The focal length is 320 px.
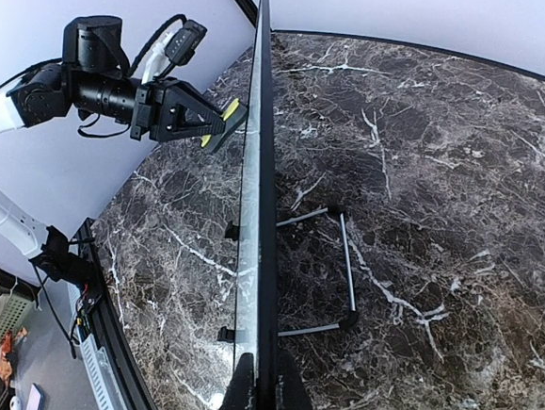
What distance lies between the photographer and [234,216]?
0.491 meters

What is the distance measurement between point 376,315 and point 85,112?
0.428 metres

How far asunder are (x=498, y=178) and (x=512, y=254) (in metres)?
0.093

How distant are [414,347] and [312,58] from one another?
0.554 meters

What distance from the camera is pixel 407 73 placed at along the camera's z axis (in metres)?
0.459

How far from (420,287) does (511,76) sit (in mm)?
336

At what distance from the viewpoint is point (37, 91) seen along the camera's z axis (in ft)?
0.979

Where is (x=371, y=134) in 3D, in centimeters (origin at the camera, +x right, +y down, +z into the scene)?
(14.1, -10.0, 43.6)

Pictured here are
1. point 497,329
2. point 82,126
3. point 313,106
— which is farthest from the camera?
point 82,126

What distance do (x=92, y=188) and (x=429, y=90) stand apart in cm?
78.7

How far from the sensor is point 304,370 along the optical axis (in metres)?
0.316

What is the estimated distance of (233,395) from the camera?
0.225 ft

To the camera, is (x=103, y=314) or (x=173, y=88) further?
(x=103, y=314)

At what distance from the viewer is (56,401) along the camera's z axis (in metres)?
0.482

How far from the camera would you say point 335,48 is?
0.592 m

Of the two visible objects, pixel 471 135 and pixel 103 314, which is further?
pixel 103 314

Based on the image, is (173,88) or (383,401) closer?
(383,401)

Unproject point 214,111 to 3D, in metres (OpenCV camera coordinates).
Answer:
(-0.067, -0.108, 0.358)

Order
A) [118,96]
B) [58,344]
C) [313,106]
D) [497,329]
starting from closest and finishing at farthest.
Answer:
[497,329], [118,96], [313,106], [58,344]

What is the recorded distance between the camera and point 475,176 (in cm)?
32.4

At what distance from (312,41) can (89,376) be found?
82.3 cm

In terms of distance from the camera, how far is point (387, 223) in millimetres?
357

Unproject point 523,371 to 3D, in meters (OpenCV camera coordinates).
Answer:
(0.229, 0.151, 0.204)
